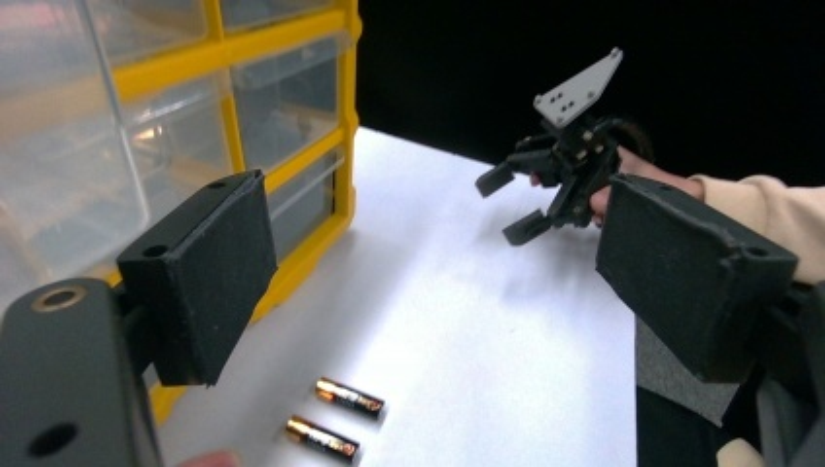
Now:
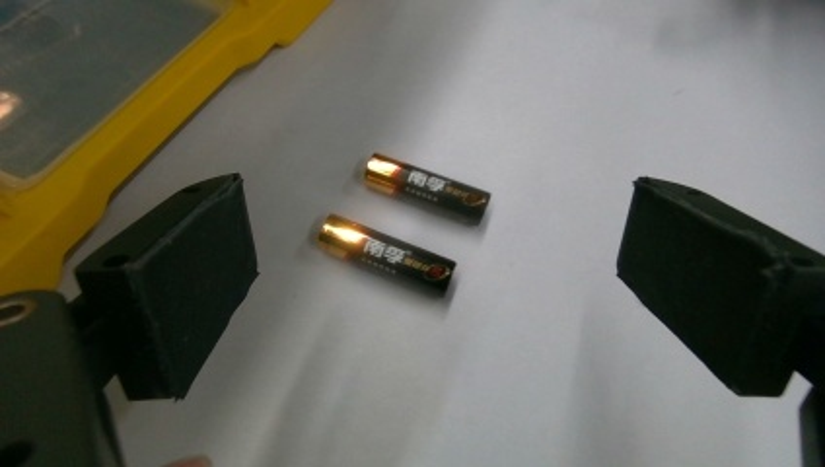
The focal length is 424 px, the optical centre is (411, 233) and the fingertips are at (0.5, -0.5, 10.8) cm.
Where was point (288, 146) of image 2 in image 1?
[274, 371]
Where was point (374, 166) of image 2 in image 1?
[320, 384]
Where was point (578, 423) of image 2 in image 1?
out of view
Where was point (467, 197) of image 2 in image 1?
[371, 404]
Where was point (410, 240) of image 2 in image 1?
[337, 430]
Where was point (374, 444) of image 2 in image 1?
out of view
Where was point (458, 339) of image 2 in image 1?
out of view
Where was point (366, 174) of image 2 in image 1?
[316, 389]
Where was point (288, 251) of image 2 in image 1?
[268, 437]
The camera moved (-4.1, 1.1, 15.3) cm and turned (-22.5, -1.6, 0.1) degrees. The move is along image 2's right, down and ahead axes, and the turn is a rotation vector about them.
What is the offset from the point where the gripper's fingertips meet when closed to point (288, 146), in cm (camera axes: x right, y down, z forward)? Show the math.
Same point in image 1: (274, 371)
Lens distortion: small
Corrected for the turn = (274, 371) rotated by (22.5, 1.6, -0.1) degrees = (293, 200)
Parallax in y = 200 - 146 = 54 px
Pixels from centre = 200 - 233 = -33 px
Depth = (focal length · move down - pixels from centre · move ahead) / parallax = (424 · 1.1 - (-33) · 15.3) / 54 = (466.4 - (-504.9)) / 54 = 971.3 / 54 = 18.0 cm
Right of the camera = (x - centre x) · depth / focal length = (288 - 411) · 18.0 / 424 = -5.2 cm
Down from the camera = (y - centre y) · depth / focal length = (146 - 233) · 18.0 / 424 = -3.7 cm
Offset = (right, down, depth) - fingertips = (-5.2, -3.7, 18.0) - (0.5, -0.5, 10.8) = (-5.7, -3.2, 7.2) cm
Between the fingers? no
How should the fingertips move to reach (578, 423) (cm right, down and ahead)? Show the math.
Same point in image 1: out of view, so can't triangulate
Depth by eye ≈ 13.6 cm
Right of the camera = (x - centre x) · depth / focal length = (578 - 411) · 13.6 / 424 = 5.4 cm
Down from the camera = (y - centre y) · depth / focal length = (423 - 233) · 13.6 / 424 = 6.1 cm
Offset = (right, down, depth) - fingertips = (5.4, 6.1, 13.6) - (0.5, -0.5, 10.8) = (4.9, 6.6, 2.8) cm
Between the fingers? no
